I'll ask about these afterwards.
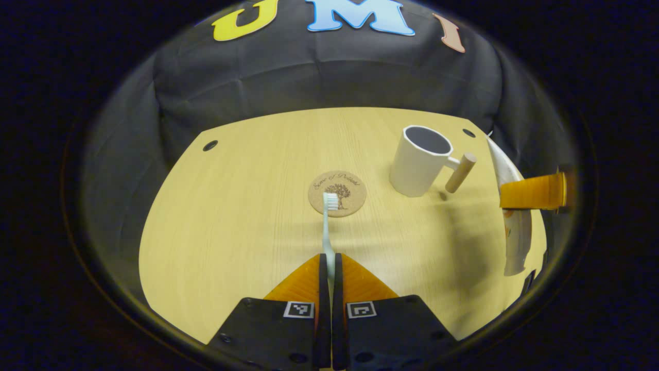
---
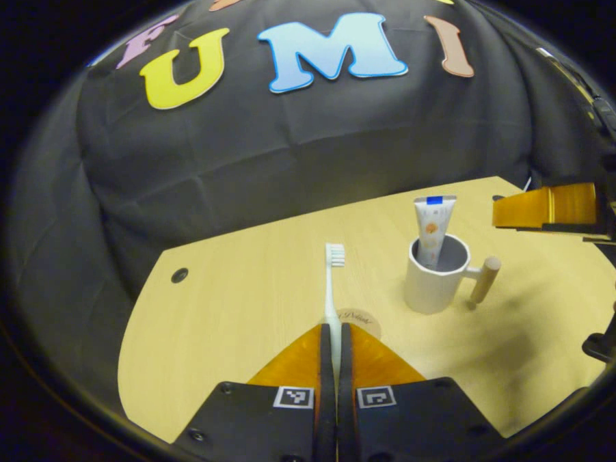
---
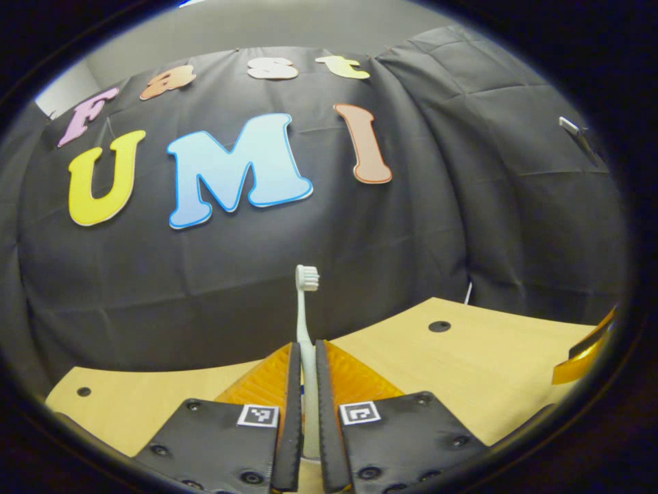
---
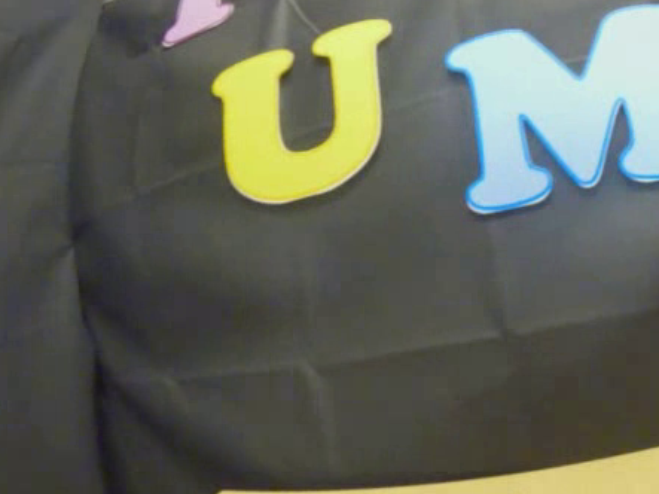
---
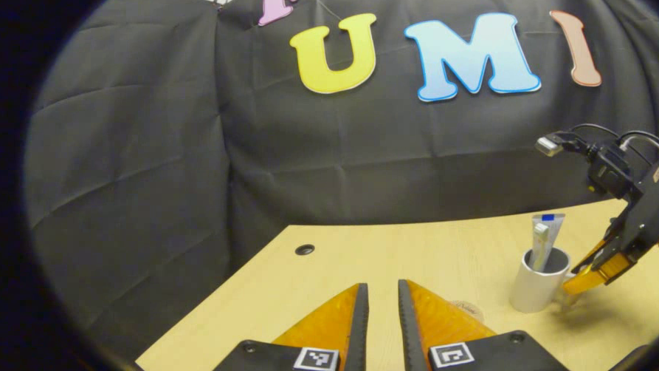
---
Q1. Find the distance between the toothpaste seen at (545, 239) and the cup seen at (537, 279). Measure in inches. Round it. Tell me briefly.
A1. It comes to 3 inches.

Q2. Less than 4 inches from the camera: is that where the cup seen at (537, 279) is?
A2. No

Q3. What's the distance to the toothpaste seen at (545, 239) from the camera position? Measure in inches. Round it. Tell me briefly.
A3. It's 9 inches away.

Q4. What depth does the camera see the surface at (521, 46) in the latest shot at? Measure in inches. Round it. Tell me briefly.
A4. I'd say 17 inches.

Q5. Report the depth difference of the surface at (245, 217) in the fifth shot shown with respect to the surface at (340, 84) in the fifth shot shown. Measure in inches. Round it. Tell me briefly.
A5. by 14 inches

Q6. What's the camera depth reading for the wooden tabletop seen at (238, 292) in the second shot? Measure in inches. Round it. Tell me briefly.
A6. Somewhere near 14 inches.

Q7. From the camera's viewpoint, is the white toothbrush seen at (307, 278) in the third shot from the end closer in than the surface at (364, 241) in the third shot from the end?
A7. Yes

